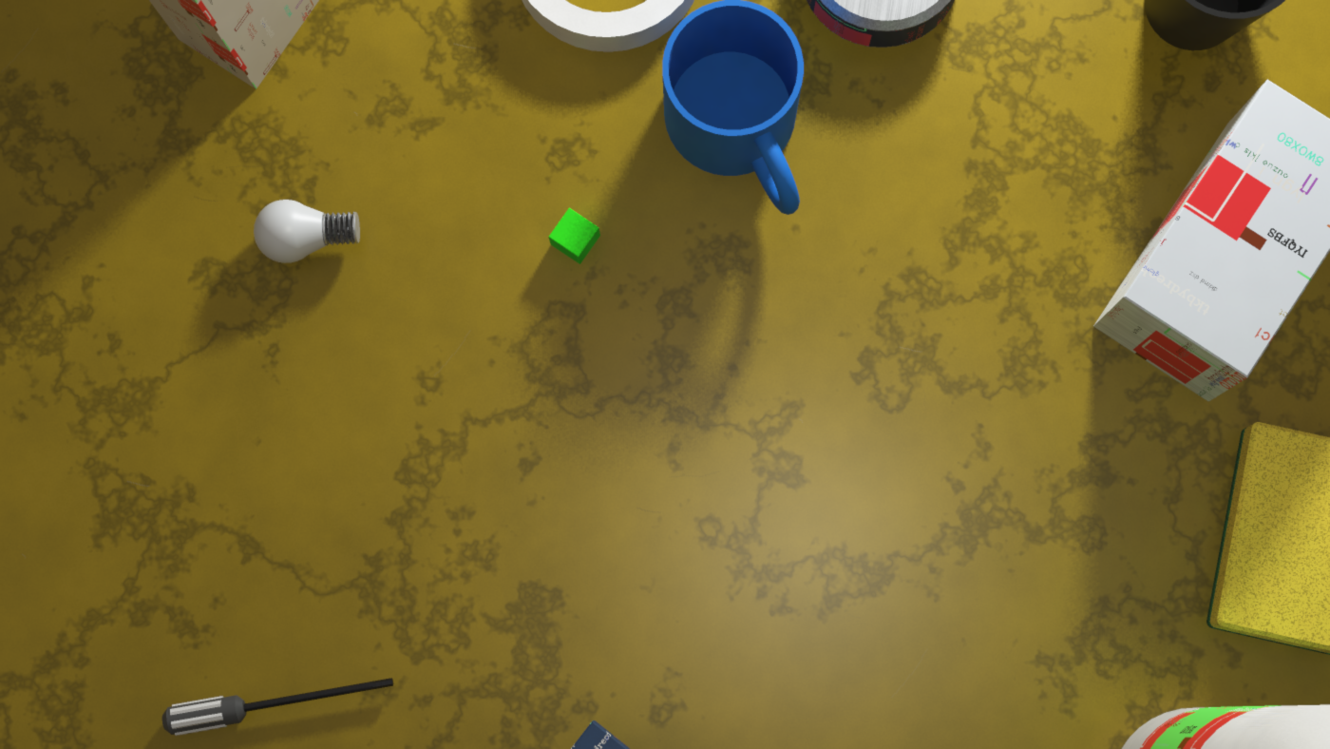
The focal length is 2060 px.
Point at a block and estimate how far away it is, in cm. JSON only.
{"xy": [574, 236], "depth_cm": 105.5}
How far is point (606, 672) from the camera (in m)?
1.037
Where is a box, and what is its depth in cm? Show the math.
Position in the image: (1231, 248)
Opposite edges: (1177, 200), (1306, 285)
Size in pixels = sqrt((1306 - 1177)^2 + (285 - 200)^2) = 154 px
Real size ≈ 7.3 cm
Depth = focal length * real size / size in pixels = 2060 * 7.3 / 154 = 97.6 cm
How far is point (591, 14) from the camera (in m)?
1.069
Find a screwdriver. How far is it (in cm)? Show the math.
Position in the image: (237, 708)
Opposite edges: (162, 722), (392, 681)
Size in pixels = sqrt((392 - 162)^2 + (722 - 681)^2) = 234 px
Real size ≈ 11.5 cm
Depth = focal length * real size / size in pixels = 2060 * 11.5 / 234 = 101.2 cm
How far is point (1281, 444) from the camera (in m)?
1.027
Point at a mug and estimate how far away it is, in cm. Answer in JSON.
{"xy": [734, 90], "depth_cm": 108.2}
